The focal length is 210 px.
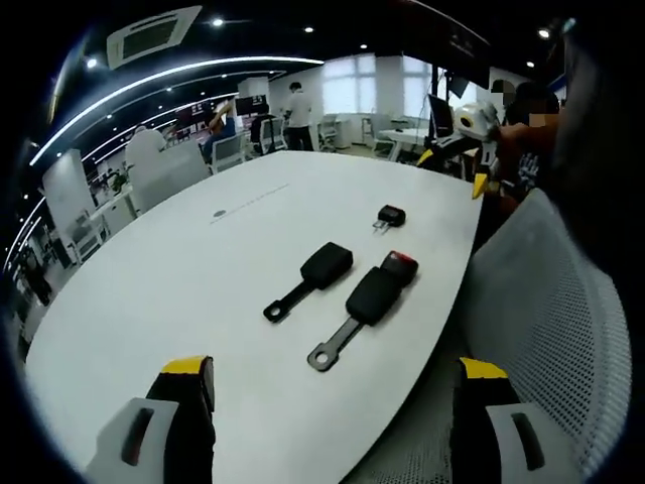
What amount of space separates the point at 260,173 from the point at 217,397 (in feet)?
2.474

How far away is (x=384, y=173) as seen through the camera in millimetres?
671

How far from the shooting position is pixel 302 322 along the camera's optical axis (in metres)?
0.266

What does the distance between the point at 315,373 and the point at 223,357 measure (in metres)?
0.121

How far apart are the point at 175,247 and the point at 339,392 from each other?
47.1 cm

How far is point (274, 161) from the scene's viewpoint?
0.873m

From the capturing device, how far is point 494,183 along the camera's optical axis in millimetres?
311

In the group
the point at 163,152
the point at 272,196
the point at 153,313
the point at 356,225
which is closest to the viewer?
the point at 153,313

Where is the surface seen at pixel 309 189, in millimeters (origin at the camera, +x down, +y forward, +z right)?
(-189, 591, -61)

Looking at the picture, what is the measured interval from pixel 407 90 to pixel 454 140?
13.988 feet

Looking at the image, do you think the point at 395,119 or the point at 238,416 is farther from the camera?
the point at 395,119

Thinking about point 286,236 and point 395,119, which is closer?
point 286,236

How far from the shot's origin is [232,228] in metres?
0.453

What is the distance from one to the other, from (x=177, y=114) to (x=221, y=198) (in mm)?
5387

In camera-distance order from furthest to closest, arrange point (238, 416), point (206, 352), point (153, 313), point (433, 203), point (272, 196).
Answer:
point (272, 196) → point (433, 203) → point (153, 313) → point (206, 352) → point (238, 416)

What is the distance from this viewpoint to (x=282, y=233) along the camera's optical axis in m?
0.423

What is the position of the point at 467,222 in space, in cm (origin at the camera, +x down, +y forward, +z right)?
(-7.8, 43.2, 32.5)

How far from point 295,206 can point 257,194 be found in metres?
0.166

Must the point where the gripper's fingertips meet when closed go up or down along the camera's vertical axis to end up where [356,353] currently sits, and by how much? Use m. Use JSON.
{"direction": "down", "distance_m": 0.056}

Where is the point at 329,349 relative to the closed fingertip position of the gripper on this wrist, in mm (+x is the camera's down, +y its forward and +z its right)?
(50, 114, -6)

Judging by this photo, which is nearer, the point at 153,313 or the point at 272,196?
the point at 153,313

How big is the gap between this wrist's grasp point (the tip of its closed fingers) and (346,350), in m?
0.130

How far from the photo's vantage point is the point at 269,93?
4682mm

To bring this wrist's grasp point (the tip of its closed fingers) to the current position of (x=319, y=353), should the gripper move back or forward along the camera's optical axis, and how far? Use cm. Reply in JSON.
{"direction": "forward", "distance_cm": 11.2}

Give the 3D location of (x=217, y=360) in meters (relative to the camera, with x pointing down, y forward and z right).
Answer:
(0.134, 0.220, -0.145)

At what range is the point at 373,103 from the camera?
11.795ft

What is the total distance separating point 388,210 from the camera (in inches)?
16.97
